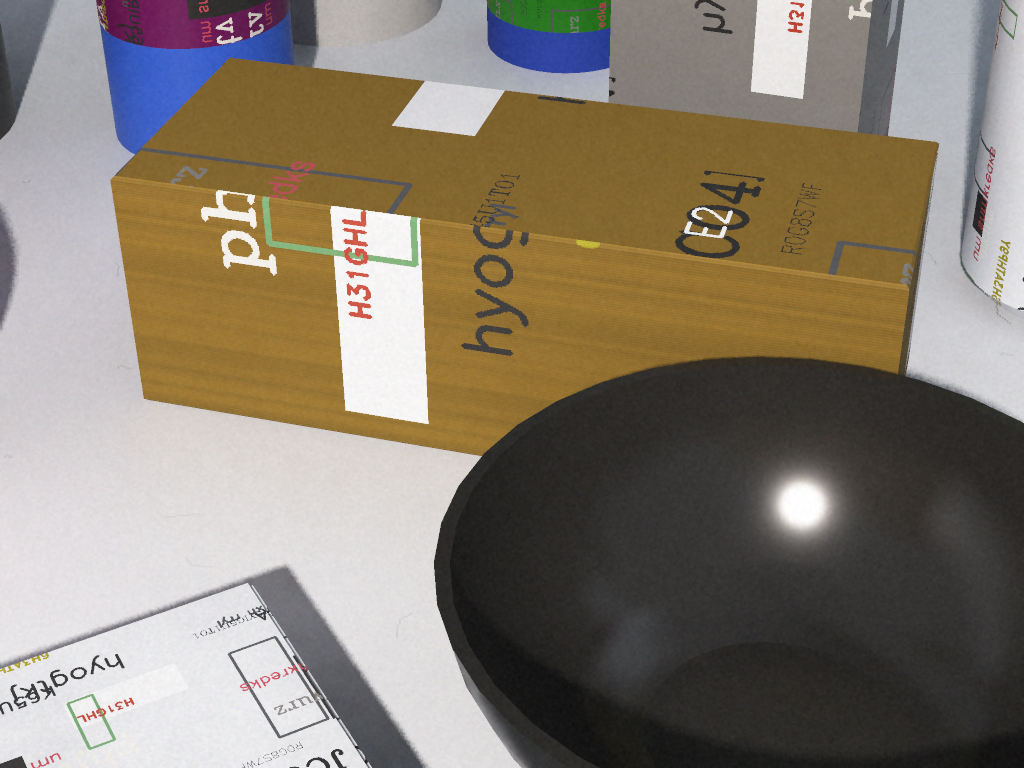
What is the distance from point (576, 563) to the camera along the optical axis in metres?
0.381

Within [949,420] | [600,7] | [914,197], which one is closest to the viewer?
[949,420]

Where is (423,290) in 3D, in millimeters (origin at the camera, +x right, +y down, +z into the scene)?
(-21, -22, 421)

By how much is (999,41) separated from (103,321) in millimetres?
251

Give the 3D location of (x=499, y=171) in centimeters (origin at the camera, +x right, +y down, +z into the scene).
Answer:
(-0.3, -5.1, 42.9)

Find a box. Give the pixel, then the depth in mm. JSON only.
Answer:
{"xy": [495, 249], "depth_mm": 409}

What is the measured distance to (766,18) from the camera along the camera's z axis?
0.493 meters

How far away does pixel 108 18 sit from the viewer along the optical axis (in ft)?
1.818

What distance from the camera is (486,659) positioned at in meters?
0.343

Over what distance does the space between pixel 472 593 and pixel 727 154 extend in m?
0.142

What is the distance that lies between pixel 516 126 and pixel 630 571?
0.123 metres

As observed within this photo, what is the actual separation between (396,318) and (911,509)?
0.128 metres

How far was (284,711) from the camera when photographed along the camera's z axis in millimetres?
337

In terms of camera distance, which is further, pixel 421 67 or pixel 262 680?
pixel 421 67

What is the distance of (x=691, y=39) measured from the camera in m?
0.504

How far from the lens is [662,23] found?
19.87 inches

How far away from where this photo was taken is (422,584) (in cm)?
40.7

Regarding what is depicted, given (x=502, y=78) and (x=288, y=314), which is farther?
(x=502, y=78)
